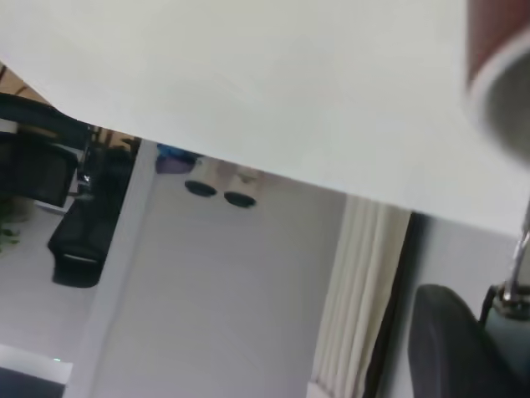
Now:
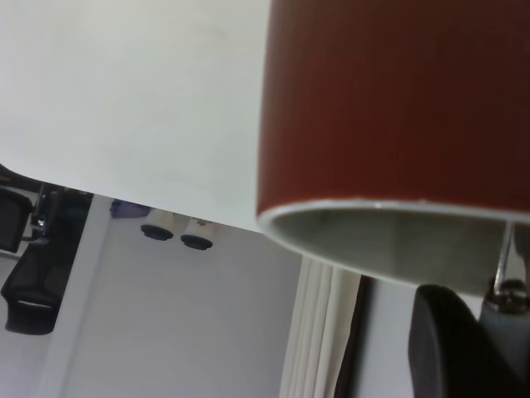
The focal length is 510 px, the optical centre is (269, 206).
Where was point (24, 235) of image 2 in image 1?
[70, 190]
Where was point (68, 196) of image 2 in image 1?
[112, 153]
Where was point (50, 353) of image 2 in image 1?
[96, 302]
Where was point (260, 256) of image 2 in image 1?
[303, 216]
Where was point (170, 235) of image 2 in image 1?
[214, 191]
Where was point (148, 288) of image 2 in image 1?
[191, 243]
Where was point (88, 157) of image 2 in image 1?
[142, 96]
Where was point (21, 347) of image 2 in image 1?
[67, 298]
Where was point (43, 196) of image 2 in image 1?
[89, 153]
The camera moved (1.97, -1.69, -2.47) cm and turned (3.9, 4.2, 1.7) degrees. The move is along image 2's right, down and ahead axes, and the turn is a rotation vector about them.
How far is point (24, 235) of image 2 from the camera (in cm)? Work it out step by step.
Same point in image 1: (70, 190)
Lens distortion: small
With the camera's turn undone = (70, 190) rotated by (-3.9, -4.2, -1.7) degrees = (26, 231)
Shift in y = 231 - 235 = -4 px, too small to triangulate
Depth ~ 297.0 cm
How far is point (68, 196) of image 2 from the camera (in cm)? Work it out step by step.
Same point in image 1: (112, 153)
Lens distortion: small
With the camera's turn undone = (112, 153) rotated by (-3.9, -4.2, -1.7) degrees = (70, 192)
Shift in y = 192 - 196 = -4 px, too small to triangulate
Depth ~ 307.0 cm
